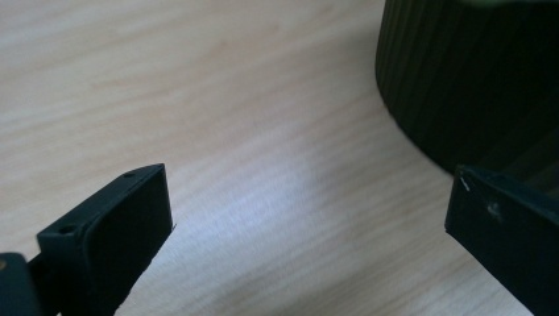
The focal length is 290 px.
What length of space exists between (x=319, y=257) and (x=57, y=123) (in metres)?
0.18

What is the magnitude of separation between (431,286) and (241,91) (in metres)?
0.15

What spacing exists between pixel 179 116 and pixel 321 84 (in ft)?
0.30

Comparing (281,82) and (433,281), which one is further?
(281,82)

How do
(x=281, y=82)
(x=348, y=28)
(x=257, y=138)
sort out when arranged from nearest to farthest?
(x=257, y=138) < (x=281, y=82) < (x=348, y=28)

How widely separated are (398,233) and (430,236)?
0.046 ft

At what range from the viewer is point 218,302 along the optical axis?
121 mm

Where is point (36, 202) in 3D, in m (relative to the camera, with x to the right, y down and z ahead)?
(-0.130, 0.023, 0.151)

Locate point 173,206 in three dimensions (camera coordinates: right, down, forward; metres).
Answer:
(-0.054, 0.024, 0.145)

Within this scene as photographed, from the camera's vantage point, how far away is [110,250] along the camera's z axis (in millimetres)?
62

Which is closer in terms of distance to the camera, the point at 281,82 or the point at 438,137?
the point at 438,137

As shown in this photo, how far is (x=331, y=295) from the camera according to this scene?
119 millimetres

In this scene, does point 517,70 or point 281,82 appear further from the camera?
point 281,82

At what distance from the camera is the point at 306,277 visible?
12.4 centimetres

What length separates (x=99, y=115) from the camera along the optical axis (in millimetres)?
182

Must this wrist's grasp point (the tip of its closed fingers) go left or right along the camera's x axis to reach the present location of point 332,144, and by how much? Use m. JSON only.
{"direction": "right", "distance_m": 0.020}

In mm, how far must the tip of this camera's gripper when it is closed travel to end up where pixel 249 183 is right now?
44

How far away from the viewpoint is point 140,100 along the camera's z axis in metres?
0.19

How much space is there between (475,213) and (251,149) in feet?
0.36

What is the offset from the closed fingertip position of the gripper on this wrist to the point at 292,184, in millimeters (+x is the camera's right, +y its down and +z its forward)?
(-3, 6, 34)

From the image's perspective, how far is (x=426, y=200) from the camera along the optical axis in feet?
0.45

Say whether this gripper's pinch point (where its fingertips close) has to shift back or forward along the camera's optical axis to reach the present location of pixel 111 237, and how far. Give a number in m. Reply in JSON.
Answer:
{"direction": "back", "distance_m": 0.051}

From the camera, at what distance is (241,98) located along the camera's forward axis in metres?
0.18

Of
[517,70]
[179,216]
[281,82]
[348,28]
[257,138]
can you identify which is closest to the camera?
[517,70]

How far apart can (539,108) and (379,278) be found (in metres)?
0.09

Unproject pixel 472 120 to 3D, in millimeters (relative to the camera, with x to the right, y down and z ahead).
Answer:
(80, -16, 118)

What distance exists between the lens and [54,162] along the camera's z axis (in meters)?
0.16
